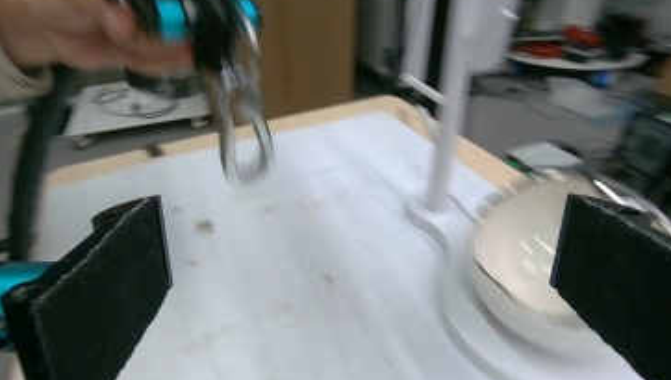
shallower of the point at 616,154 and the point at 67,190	the point at 67,190
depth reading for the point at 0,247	153.5 centimeters
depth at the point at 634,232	7.5 centimeters
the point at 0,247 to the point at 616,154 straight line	233.3 centimeters
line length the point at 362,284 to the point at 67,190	40.5 centimeters
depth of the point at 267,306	35.1 centimeters
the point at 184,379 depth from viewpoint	29.5 centimeters
